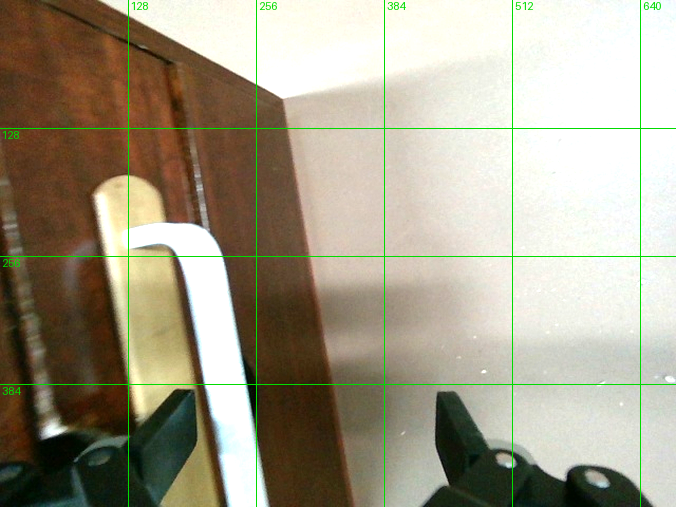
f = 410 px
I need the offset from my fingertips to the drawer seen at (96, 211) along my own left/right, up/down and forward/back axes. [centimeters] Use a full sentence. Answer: The displacement from the fingertips to the drawer seen at (96, 211) in the end-effector frame is 7.6 centimeters to the left, 8.0 centimeters up and 1.4 centimeters back.
